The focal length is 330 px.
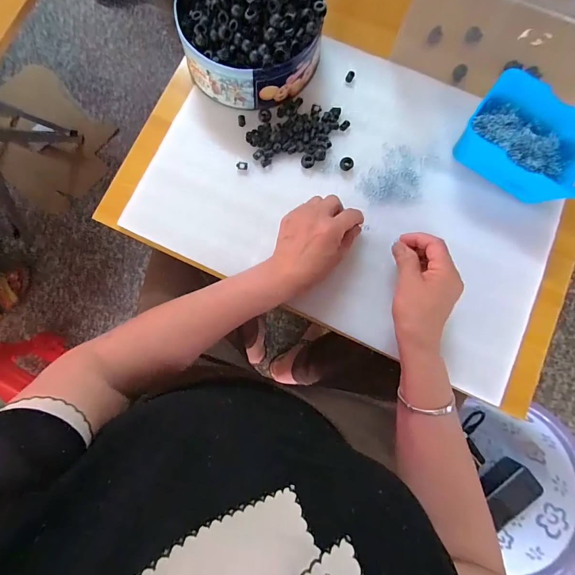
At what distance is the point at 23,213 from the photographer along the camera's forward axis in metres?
0.829

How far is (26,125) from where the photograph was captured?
0.991 metres

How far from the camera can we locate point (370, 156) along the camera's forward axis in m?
0.445

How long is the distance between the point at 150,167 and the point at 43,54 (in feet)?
3.515

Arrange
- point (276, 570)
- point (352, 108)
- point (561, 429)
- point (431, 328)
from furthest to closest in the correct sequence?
point (561, 429) → point (352, 108) → point (431, 328) → point (276, 570)

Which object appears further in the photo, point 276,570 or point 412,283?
point 412,283

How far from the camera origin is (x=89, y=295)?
2.985 ft

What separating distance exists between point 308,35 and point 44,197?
89.3 centimetres

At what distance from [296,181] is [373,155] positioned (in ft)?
0.357

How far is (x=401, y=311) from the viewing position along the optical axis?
1.210ft

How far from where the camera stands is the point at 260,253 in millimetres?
430

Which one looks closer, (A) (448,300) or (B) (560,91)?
(A) (448,300)

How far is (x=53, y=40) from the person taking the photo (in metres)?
1.003

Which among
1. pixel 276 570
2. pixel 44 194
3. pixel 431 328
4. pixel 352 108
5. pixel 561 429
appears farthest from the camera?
pixel 44 194

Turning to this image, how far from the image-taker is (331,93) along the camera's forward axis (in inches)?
17.74

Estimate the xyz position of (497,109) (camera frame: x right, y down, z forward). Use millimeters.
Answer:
(258, -225, 421)

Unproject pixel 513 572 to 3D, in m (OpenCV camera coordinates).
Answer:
(0.376, 0.474, 0.646)

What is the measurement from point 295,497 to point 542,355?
15.27 inches

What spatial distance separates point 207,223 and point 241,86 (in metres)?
0.180

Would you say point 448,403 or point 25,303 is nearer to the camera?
point 448,403

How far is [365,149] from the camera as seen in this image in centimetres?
44.6

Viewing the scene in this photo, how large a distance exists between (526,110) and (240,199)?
1.221 feet

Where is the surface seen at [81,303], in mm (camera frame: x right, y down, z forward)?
(-592, 42, 908)
